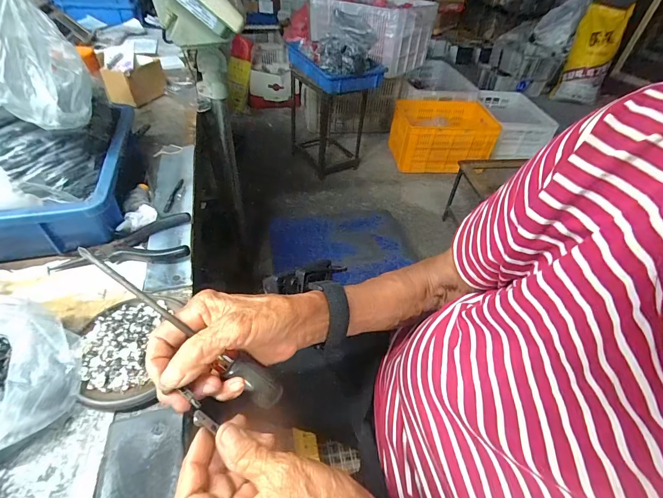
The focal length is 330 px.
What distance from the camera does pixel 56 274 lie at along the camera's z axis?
38.8cm

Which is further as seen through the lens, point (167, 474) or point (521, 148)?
point (521, 148)

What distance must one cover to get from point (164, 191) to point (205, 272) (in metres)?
0.632

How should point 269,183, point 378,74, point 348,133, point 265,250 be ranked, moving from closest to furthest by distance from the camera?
point 265,250
point 378,74
point 269,183
point 348,133

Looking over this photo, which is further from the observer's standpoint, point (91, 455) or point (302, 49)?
point (302, 49)

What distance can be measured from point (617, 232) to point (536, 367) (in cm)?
9.9

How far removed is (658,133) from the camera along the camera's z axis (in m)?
0.176

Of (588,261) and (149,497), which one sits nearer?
(588,261)

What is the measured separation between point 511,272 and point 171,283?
1.146 feet

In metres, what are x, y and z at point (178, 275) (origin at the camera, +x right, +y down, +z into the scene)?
(-0.181, 0.031, 0.395)

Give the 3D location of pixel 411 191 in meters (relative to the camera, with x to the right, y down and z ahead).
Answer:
(0.403, -0.287, 1.673)

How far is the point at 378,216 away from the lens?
1353 mm

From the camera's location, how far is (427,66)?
225.0 cm

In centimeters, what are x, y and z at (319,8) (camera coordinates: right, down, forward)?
(-6.1, -126.5, 175.6)

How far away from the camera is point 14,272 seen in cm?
38.5

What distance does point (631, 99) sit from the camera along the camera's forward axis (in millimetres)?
194

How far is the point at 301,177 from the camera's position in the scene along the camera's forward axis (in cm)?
168.0

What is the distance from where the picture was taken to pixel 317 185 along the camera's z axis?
5.493ft

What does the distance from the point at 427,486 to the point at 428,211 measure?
1381 mm

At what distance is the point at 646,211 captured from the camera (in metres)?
0.168

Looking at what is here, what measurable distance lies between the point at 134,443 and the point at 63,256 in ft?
0.872

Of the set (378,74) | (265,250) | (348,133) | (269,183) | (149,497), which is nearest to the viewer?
(149,497)

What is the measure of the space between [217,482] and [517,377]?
207 millimetres
